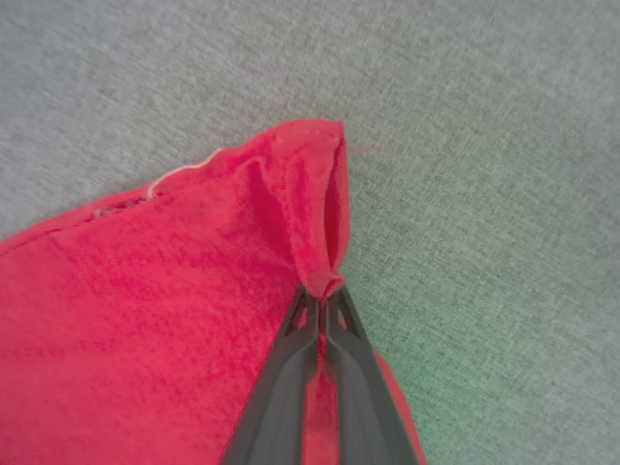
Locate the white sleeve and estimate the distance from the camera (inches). not in frame
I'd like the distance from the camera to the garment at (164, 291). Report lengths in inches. 4.5 inches
